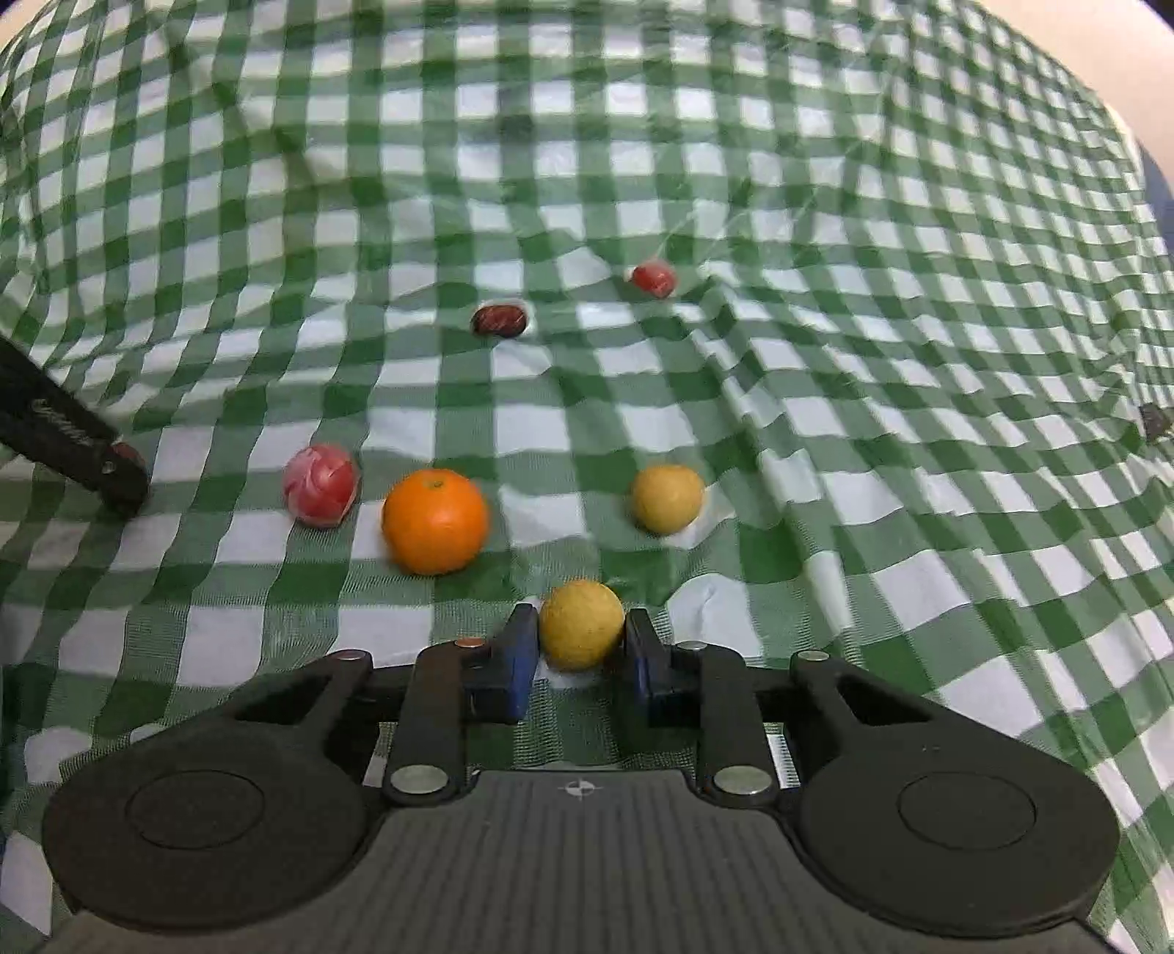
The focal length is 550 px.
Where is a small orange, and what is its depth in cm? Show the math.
Location: (434, 514)
Endpoints: (381, 522), (489, 522)
Size in pixels = 489 - 381 = 108 px
Physical size ~ 3.8 cm
Depth = focal length * physical size / size in pixels = 550 * 3.8 / 108 = 19.4 cm
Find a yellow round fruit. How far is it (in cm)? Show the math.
Location: (580, 621)
Endpoints: (581, 579), (581, 669)
Size in pixels = 669 - 579 = 90 px
Physical size ~ 2.4 cm
Depth = focal length * physical size / size in pixels = 550 * 2.4 / 90 = 14.7 cm
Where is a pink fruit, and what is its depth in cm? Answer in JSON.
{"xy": [320, 481], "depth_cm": 19.3}
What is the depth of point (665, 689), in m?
0.10
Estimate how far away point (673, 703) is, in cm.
9.5
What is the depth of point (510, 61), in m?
0.35
